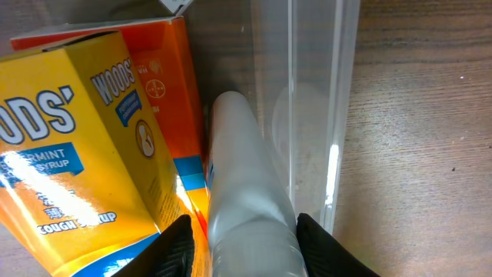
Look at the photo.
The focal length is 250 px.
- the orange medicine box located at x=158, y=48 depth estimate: 4.2 inches
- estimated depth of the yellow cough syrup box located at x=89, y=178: 3.4 inches
